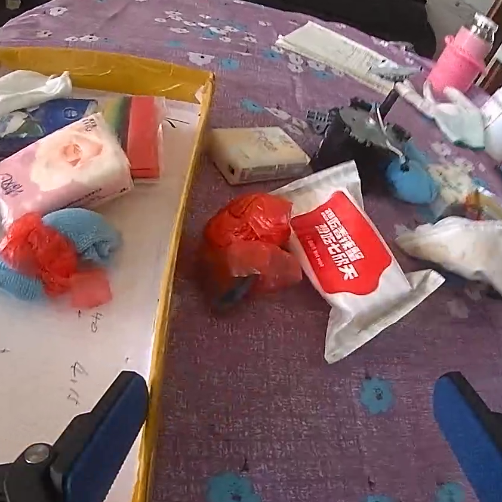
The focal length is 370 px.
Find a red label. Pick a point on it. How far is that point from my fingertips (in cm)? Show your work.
Where the fingertips would meet: pixel (291, 366), depth ~ 13.1 cm
Red label: pixel (348, 255), depth ~ 18.3 cm
Ahead = object depth - fingertip depth = 18.3 - 13.1 = 5.2 cm
Right of the fingertips ~ 2.9 cm
Down from the fingertips ~ -4.2 cm
Distance = sqrt(ahead**2 + right**2 + down**2) = sqrt(5.2**2 + 2.9**2 + (-4.2)**2) = 7.3 cm
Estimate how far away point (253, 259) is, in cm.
17.5
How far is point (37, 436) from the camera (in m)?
0.116
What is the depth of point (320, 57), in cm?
47.5
